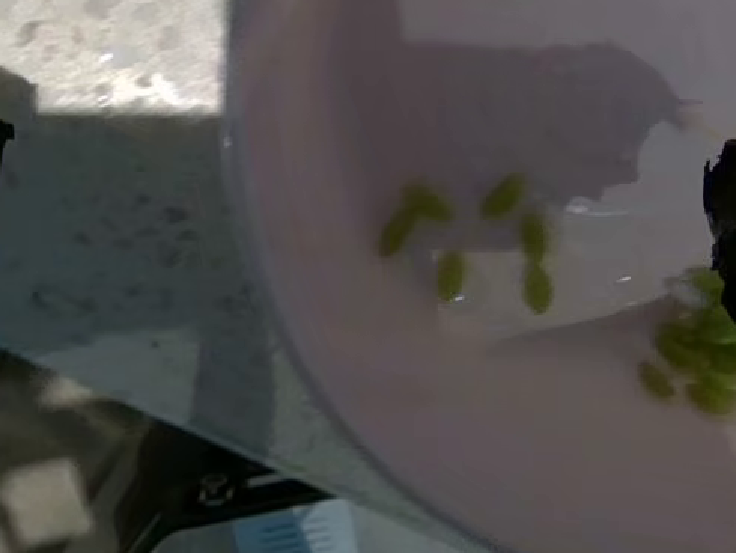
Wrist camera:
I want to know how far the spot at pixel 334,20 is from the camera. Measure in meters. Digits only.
0.148
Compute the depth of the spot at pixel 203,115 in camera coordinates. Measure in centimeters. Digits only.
15.2
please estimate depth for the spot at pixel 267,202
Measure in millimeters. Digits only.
124
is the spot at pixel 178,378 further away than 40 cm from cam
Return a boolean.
False
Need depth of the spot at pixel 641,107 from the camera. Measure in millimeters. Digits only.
165
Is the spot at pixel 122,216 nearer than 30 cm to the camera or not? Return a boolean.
True
